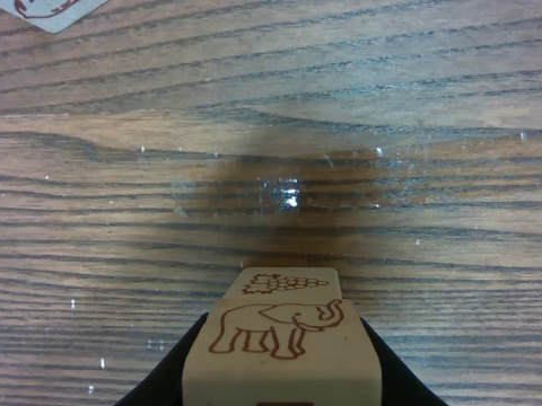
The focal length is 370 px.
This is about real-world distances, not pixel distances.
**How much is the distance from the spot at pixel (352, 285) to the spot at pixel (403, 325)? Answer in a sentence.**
It comes to 0.8 inches.

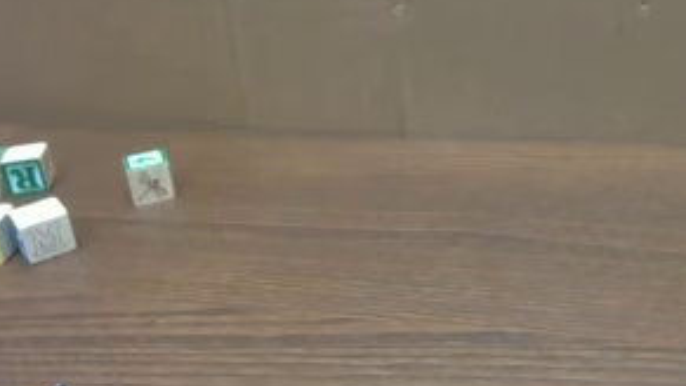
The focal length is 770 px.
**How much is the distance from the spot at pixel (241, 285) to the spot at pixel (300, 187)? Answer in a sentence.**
It comes to 5.2 inches.

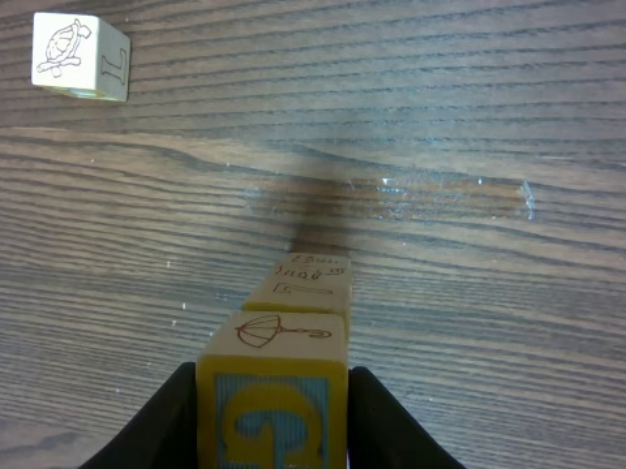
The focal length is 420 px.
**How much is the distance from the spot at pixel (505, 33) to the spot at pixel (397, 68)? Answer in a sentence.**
It comes to 1.9 inches.

